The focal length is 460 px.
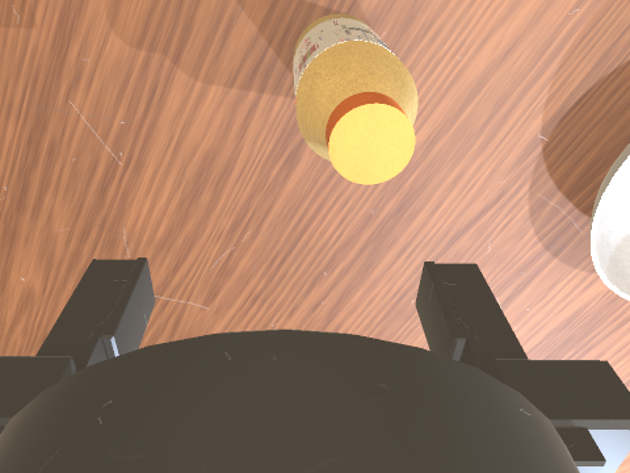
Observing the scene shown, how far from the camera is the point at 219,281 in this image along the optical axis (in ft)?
1.133

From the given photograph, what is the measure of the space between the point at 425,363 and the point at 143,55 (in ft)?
0.850

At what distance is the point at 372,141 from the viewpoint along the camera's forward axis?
0.517 feet

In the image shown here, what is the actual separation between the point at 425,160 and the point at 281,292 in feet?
0.474

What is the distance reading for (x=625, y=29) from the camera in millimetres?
261

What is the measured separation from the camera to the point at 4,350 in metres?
0.373

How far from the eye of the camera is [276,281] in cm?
34.8

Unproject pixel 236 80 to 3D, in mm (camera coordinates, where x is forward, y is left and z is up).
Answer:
(263, 46, 91)

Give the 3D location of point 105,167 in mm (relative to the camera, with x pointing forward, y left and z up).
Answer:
(289, 134, 44)

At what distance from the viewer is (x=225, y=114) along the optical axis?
274mm

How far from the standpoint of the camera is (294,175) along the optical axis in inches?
11.80

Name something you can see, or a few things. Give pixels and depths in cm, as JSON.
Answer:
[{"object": "bottle", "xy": [353, 99], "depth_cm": 15.8}]

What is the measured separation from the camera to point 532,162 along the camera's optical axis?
0.999 ft
